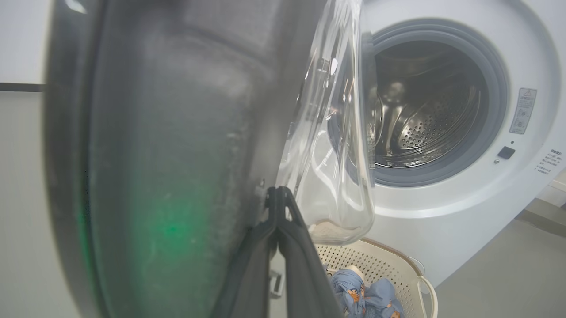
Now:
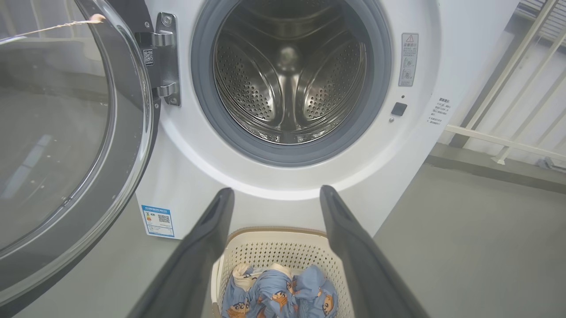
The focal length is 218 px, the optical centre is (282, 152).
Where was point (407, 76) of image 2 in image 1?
[519, 124]
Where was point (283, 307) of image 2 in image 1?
[354, 303]
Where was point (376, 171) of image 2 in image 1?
[471, 207]
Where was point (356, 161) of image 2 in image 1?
[451, 193]
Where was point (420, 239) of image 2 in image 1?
[504, 301]
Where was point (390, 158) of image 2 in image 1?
[488, 198]
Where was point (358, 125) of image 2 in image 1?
[461, 160]
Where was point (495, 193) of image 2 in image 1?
out of view
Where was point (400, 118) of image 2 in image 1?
[506, 161]
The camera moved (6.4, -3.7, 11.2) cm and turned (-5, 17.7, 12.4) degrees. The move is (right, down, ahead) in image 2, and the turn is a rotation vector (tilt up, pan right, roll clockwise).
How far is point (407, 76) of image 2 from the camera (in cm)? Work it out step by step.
Match in image 1: (519, 124)
Lens distortion: too large to triangulate
Depth ≈ 34.9 cm
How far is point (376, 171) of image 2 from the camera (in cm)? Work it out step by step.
Match in image 1: (471, 207)
Lens distortion: too large to triangulate
Depth ≈ 43.0 cm
